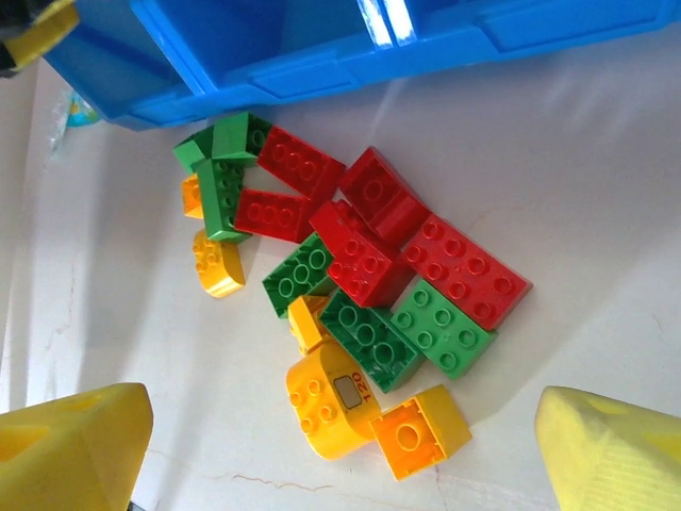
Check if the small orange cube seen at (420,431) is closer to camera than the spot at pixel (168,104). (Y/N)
Y
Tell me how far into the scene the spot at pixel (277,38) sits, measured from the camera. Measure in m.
about 0.337 meters
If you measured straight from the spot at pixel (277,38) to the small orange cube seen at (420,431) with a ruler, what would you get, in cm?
about 30.7 centimeters
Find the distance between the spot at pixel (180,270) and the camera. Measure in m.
about 0.390 meters
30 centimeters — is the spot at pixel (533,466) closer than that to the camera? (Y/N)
Y
